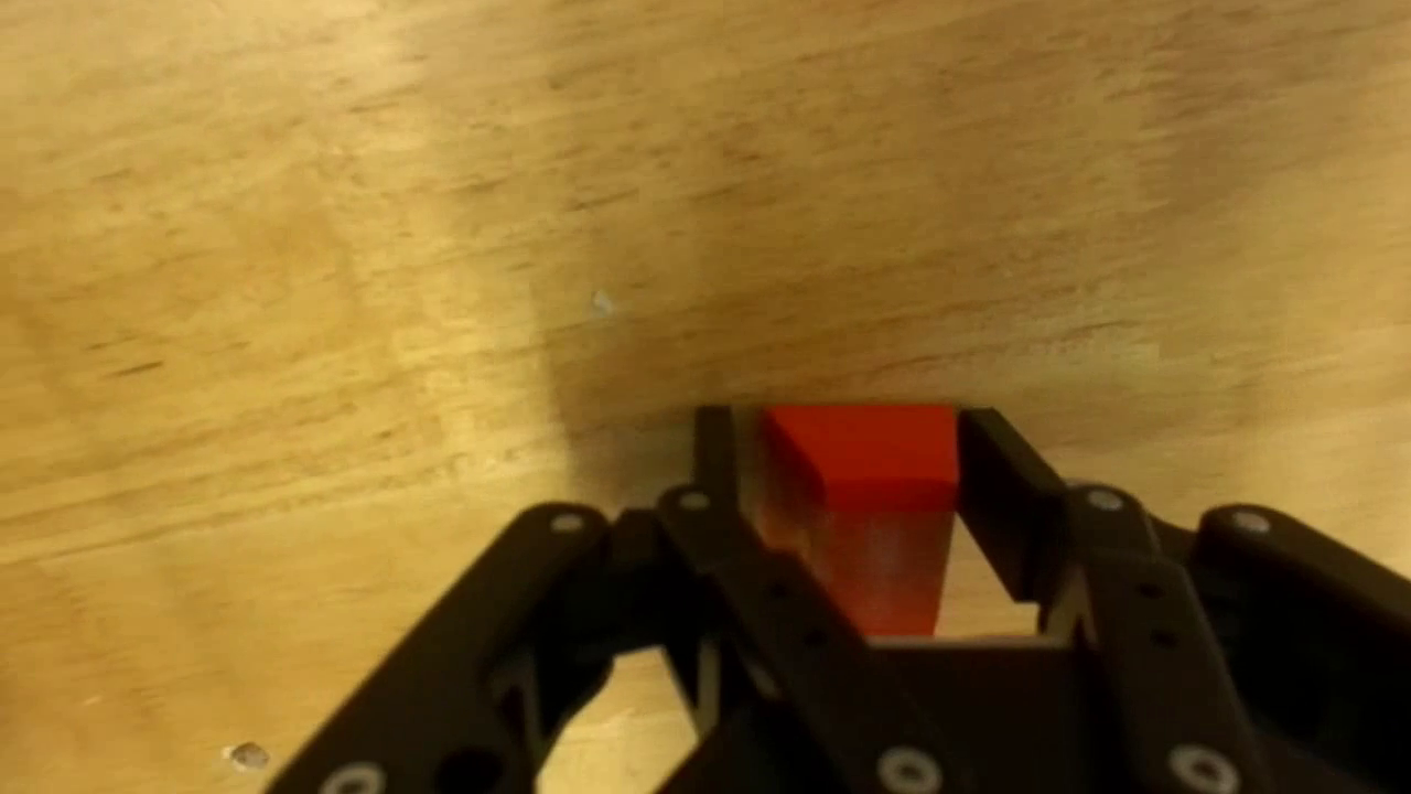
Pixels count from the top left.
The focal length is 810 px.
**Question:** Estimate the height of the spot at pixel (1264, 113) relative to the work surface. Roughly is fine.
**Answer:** 0 inches

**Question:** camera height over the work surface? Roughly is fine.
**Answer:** 6 inches

